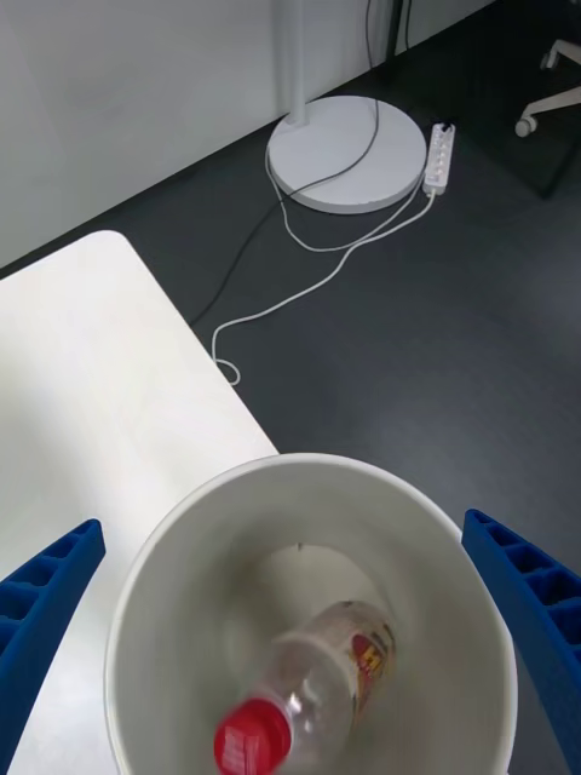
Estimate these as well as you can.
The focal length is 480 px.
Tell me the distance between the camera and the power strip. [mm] Around 1678 mm
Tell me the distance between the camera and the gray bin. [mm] Around 290 mm
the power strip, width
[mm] Around 80 mm
